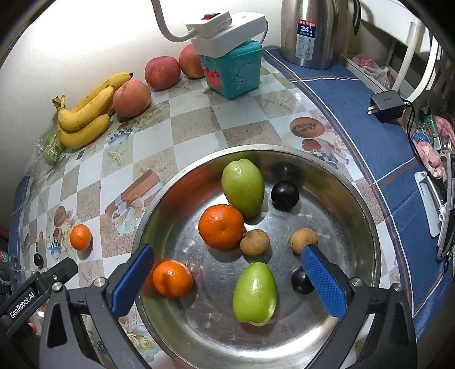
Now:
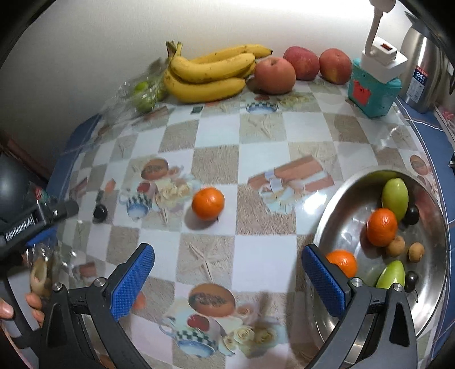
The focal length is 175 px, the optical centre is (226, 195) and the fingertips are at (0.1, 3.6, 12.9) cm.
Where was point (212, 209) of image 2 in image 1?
[79, 242]
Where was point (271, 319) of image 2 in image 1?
[143, 328]
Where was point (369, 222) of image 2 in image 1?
[199, 225]
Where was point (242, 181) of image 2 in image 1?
[102, 212]
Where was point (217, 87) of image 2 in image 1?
[88, 130]
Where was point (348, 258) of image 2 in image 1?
[174, 268]
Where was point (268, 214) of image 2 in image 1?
[118, 236]
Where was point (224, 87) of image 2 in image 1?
[93, 128]
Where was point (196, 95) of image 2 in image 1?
[77, 141]
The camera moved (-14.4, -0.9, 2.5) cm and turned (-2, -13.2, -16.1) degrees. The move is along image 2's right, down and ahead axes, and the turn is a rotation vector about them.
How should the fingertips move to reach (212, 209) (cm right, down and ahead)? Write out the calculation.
Match in image 1: (79, 242)
Lens distortion: too large to triangulate
Depth ≈ 17.7 cm
Right of the camera = (x - centre x) * depth / focal length = (212 - 226) * 17.7 / 175 = -1.4 cm
Down from the camera = (y - centre y) * depth / focal length = (209 - 195) * 17.7 / 175 = 1.4 cm
Offset = (right, down, depth) - fingertips = (-1.4, 1.4, 17.7) - (0.1, 3.6, 12.9) = (-1.5, -2.2, 4.8) cm
Between the fingers? no
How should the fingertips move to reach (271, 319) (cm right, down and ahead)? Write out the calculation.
Match in image 1: (143, 328)
Lens distortion: too large to triangulate
Depth ≈ 14.2 cm
Right of the camera ≈ 4.6 cm
Down from the camera ≈ 12.8 cm
Offset = (right, down, depth) - fingertips = (4.6, 12.8, 14.2) - (0.1, 3.6, 12.9) = (4.5, 9.2, 1.3) cm
Between the fingers? no
